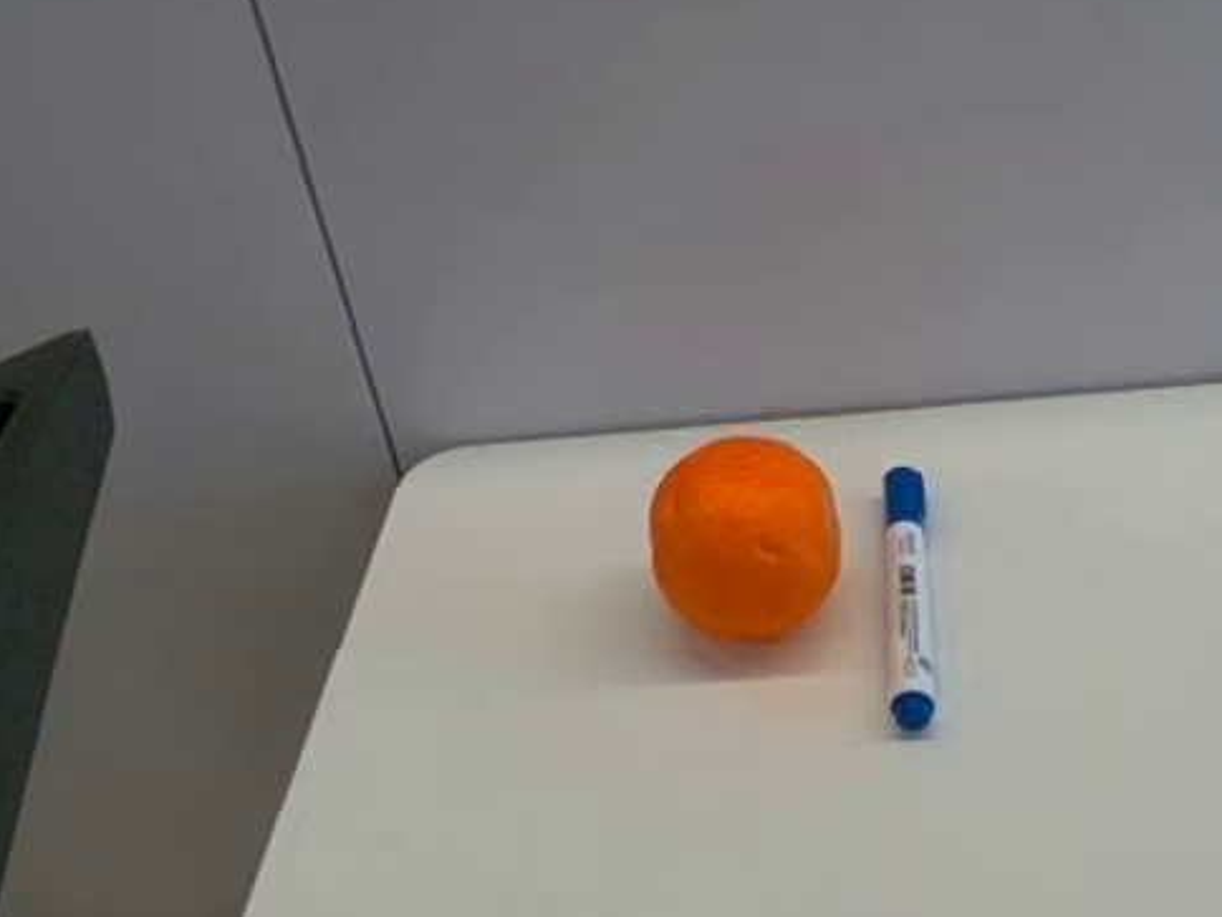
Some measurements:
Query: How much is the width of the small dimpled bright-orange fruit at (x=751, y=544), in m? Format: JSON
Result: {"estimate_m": 0.070}
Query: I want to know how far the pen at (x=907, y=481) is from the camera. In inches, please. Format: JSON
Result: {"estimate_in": 27.1}
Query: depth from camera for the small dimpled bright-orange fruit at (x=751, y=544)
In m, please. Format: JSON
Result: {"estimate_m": 0.605}
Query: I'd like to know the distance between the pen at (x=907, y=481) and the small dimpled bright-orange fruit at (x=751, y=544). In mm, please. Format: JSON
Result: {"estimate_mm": 112}
